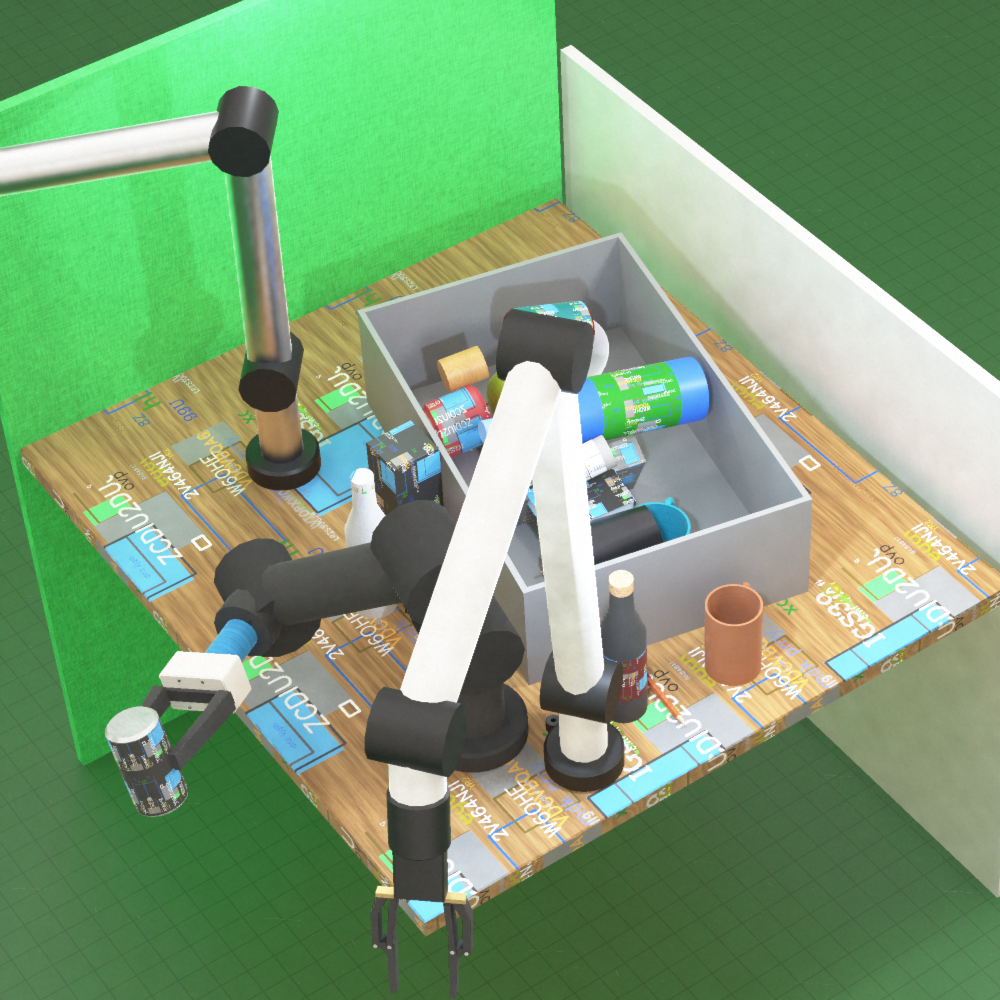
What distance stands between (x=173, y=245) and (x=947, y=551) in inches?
45.22

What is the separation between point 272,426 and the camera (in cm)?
390.9

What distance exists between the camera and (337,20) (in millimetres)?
3943

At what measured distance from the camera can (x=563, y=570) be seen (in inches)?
128.47

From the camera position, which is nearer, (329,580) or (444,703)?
(444,703)

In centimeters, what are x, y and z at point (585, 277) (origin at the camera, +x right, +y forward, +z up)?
(12.2, 409.0, 31.7)

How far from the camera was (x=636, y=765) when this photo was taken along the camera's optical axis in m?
3.58

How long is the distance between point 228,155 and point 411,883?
1.05 meters

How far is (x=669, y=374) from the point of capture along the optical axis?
3.83 meters

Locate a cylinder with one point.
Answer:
[463,369]

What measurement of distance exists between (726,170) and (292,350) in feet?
2.21

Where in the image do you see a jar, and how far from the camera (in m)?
(458, 419), 3.925 m

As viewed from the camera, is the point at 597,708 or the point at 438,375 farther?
the point at 438,375

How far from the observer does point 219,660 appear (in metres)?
3.49

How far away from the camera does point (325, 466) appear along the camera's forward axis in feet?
13.12

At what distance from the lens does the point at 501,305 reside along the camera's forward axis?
13.326ft

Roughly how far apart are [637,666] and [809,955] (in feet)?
2.71

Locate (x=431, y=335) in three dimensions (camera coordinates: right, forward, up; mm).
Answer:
(-97, 4047, 232)
